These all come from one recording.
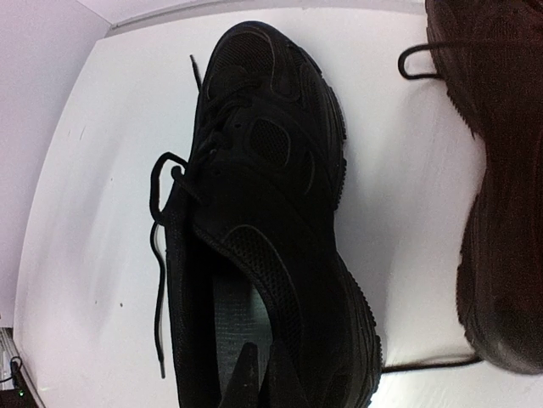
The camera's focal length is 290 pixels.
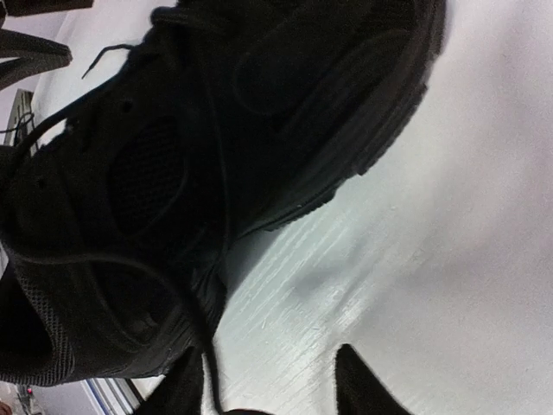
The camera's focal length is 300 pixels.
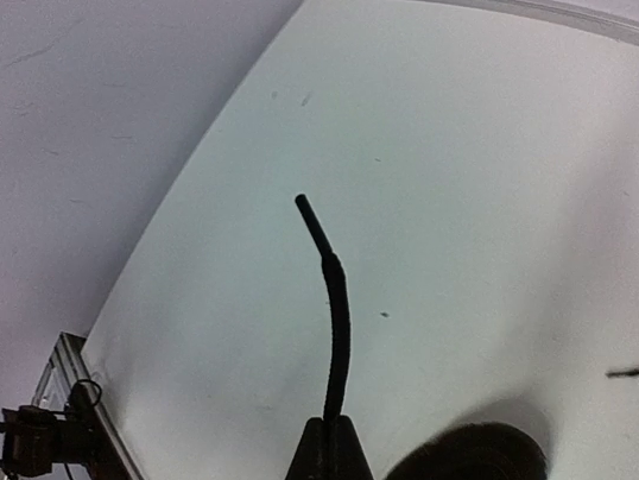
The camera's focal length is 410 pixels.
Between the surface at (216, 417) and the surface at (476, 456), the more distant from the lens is the surface at (216, 417).
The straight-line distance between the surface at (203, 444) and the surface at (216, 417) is 1.5 in.
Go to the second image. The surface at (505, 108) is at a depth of 3.4 in.
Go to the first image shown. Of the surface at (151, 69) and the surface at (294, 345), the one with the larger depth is the surface at (151, 69).
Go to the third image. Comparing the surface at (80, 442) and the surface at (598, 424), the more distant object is the surface at (80, 442).
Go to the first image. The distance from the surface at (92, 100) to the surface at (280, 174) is 16.8 in.
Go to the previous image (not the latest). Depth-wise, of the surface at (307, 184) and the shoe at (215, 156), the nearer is the shoe at (215, 156).
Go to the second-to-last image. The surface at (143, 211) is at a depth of 2.7 in.
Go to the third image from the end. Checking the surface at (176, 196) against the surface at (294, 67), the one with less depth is the surface at (176, 196).
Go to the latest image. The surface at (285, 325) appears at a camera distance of 15.5 in.
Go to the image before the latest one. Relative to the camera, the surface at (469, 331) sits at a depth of 3.6 in.
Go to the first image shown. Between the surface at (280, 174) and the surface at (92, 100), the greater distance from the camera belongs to the surface at (92, 100).
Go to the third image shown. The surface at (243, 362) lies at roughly 16.0 in from the camera.
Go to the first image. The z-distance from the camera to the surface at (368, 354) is 4.9 in.
